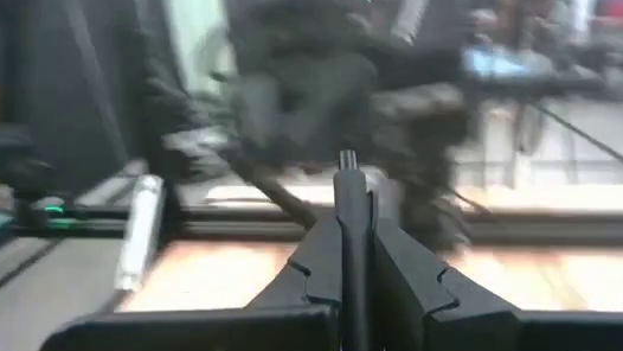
Question: Find the real distance, not the image one, between the point near <559, 278> and the point at <119, 93>. (Unit: centimetres) Use a full sentence.
Answer: Measured point to point, the point near <559, 278> and the point at <119, 93> are 58.6 cm apart.

Question: What is the depth value of the point at <119, 93>? (Unit: centimetres) Use a full sentence.
Answer: The point at <119, 93> lies at roughly 48.6 cm from the camera.

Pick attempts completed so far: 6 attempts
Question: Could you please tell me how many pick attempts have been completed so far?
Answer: 6 attempts

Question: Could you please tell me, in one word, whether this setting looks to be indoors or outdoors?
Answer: Indoors

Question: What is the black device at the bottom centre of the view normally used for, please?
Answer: Gripping and holding objects

Question: Which is at less depth: the point at <570, 202> or the point near <559, 278>? Use a full sentence.
Answer: Of the point at <570, 202> and the point near <559, 278>, nearest the camera position is the point near <559, 278>.

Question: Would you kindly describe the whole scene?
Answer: A black gripper points forward from the bottom centre of the view. Behind it, the scene is very blurry, with dark equipment-like shapes, a pale upright bar on the left and dark horizontal bars. Bright, light brown areas show lower down, and the upper right looks cluttered.

Question: 3 cm — is the point at <413, 270> closer than that to the camera? Reply YES or NO.
Answer: NO

